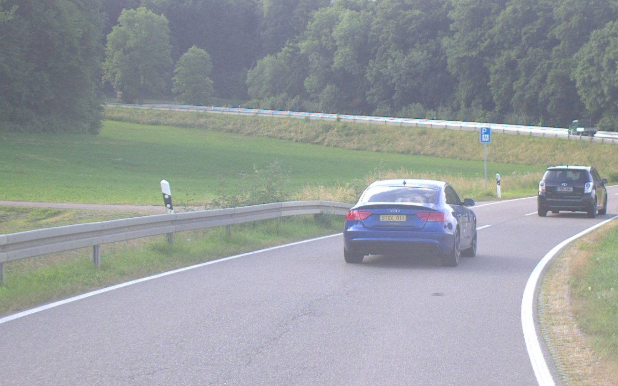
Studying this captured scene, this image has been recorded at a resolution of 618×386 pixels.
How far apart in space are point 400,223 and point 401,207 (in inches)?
9.3

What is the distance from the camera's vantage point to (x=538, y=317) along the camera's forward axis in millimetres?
16829

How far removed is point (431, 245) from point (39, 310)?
8.84m

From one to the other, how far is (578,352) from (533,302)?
4.81 m

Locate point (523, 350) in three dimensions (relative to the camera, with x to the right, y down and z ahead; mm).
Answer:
(1888, 1384, 13724)

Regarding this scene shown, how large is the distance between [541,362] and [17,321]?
5039 millimetres

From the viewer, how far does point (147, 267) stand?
2181cm

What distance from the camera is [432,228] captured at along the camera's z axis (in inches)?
919

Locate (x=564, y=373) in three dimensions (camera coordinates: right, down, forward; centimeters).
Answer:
(200, 141, 1221)

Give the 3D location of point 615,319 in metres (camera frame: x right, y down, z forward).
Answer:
(3.23, 1.33, 16.40)

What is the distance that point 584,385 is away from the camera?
1163 centimetres

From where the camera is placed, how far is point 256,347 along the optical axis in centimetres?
1321

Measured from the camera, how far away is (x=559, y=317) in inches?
663

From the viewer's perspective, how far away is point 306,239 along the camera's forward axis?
31.7 meters

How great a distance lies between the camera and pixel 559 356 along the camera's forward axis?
13.4 metres

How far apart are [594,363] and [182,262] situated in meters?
11.3

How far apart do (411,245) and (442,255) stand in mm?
813

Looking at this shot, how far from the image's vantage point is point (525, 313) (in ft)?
56.6
